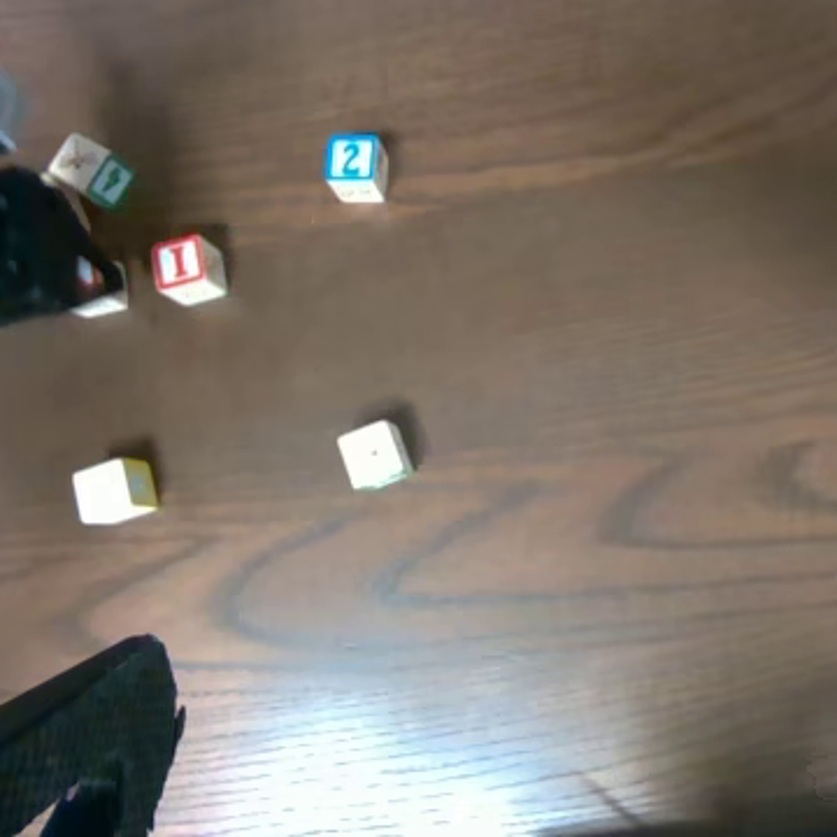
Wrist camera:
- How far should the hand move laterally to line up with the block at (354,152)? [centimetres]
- Left 10.8 centimetres
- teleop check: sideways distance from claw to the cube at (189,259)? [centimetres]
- Left 20.5 centimetres
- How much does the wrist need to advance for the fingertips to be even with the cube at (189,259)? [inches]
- 14.6 inches
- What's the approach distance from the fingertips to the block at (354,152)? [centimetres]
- 40.2 centimetres
